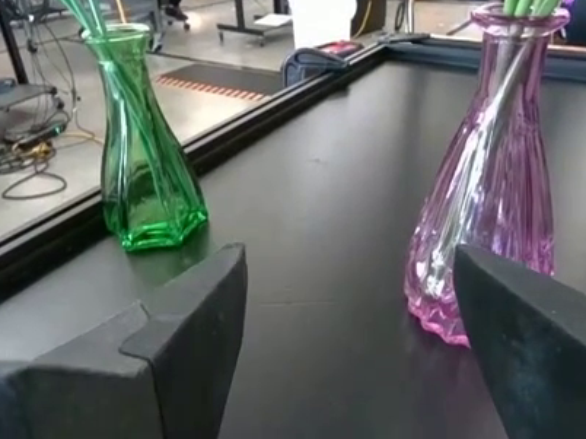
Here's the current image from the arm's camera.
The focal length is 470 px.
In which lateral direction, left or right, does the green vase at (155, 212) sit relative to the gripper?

left

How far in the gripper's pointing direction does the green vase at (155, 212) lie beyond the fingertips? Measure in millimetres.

170 millimetres

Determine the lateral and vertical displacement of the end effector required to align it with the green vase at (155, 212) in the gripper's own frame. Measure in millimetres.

left by 106 millimetres and down by 62 millimetres

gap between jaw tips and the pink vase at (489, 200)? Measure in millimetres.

103 millimetres

